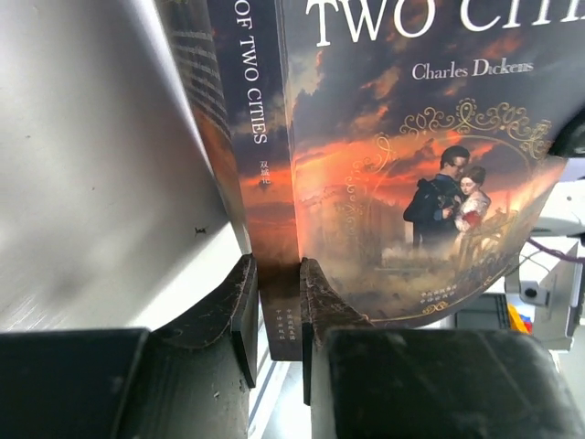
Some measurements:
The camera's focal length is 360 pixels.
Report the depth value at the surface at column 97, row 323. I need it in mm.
Seen from the camera, the surface at column 97, row 323 lies at a depth of 175 mm.
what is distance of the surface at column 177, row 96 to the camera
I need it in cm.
Measured from the camera, the surface at column 177, row 96 is 23.3 cm away.
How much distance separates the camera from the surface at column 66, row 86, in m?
Looking through the camera, the surface at column 66, row 86 is about 0.165 m away.
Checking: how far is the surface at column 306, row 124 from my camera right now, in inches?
The surface at column 306, row 124 has a depth from the camera of 4.6 in.
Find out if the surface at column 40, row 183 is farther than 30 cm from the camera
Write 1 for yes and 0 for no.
0
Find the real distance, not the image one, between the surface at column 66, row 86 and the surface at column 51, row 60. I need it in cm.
Straight-line distance, the surface at column 66, row 86 to the surface at column 51, row 60: 1.1 cm.
